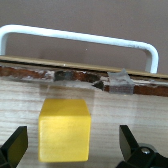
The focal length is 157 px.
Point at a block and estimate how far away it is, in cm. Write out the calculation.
Location: (64, 135)
Opposite edges: (38, 130), (90, 130)
Span in the image = 90 - 38 = 52 px
Physical span ~ 4.6 cm
Depth = focal length * physical span / span in the image = 157 * 4.6 / 52 = 13.9 cm
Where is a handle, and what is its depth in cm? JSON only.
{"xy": [74, 36], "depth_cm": 14.9}
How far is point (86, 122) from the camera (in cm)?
14.0
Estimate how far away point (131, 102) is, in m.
0.20
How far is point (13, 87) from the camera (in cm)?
17.9
